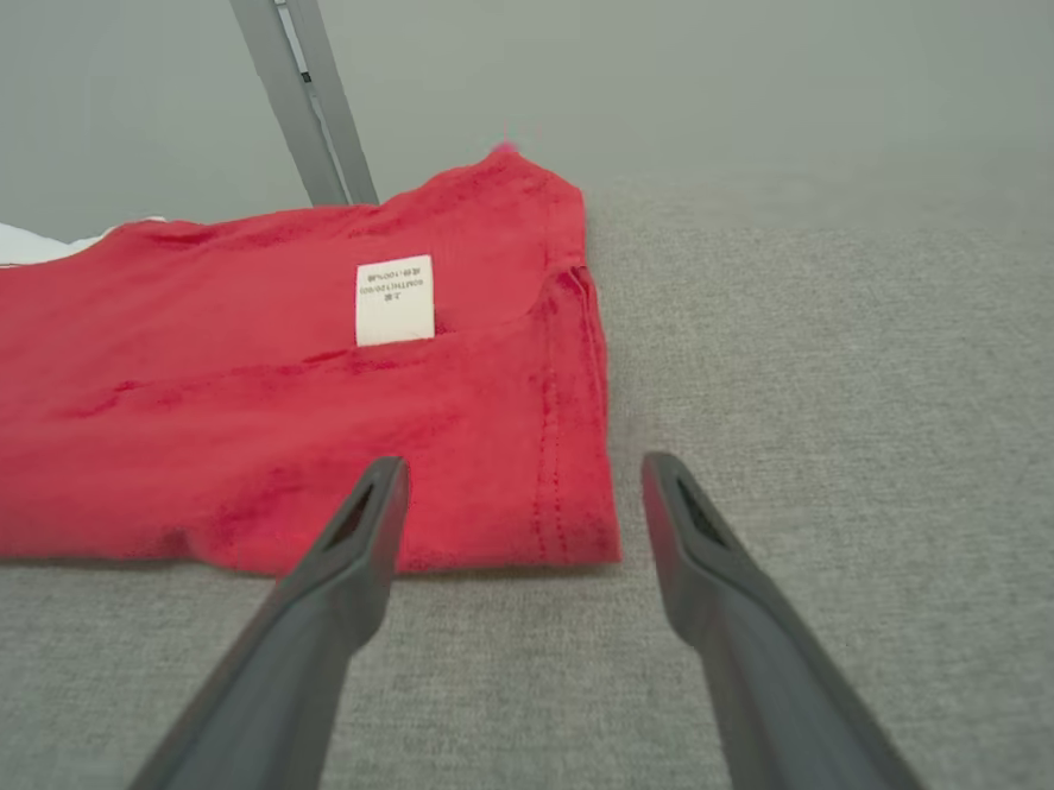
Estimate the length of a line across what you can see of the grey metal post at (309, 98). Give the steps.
Actual size: about 7.8 cm
Edge pixels: (273, 110), (343, 88)
Size in the image = sqrt((343 - 273)^2 + (110 - 88)^2) = 73 px
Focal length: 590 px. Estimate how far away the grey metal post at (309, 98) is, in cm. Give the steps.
Depth = focal length * actual size / size in the image = 590 * 7.8 / 73 = 63.0 cm
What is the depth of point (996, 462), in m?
0.147
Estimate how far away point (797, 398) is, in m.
0.172
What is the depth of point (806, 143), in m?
0.583
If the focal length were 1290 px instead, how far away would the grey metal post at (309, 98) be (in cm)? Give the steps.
Depth = focal length * actual size / size in the image = 1290 * 7.8 / 73 = 137.8 cm
